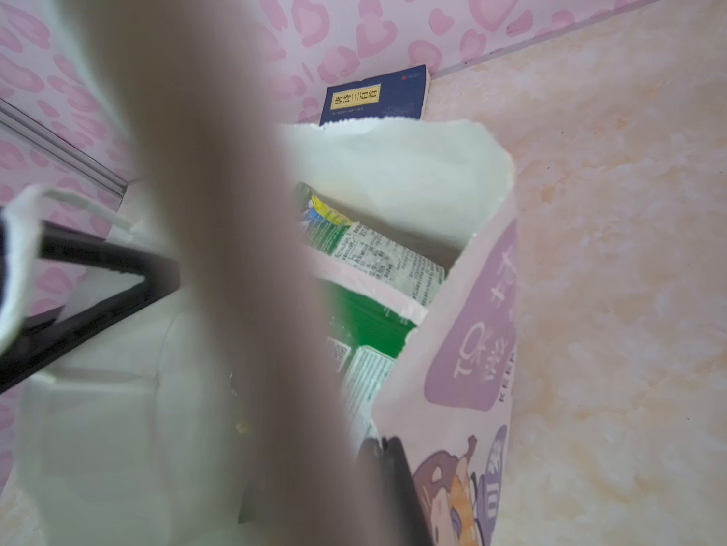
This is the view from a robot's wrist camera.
The point at column 667, row 338 — depth? Give it in inches. Just the number.
Answer:
10.6
The point at column 54, row 141 — depth? Give it in inches. Just the number.
Answer:
28.7
The point at column 359, row 257 — depth? Give it in inches. Just the number.
Answer:
6.3
The point at column 561, row 146 — depth? Give it in inches. Just the number.
Answer:
14.9
The point at column 703, row 311 — depth? Give it in inches. Just the number.
Answer:
10.5
The point at column 525, row 512 — depth? Give it in inches. Just the number.
Answer:
10.5
Checking: how far is the point at column 726, row 434 from the point at column 525, row 512? Give it in inches. Just the number.
Answer:
6.4
If I'm looking through this camera, how far away is the point at column 726, row 434? Give it in inches. Just the number.
Answer:
9.2
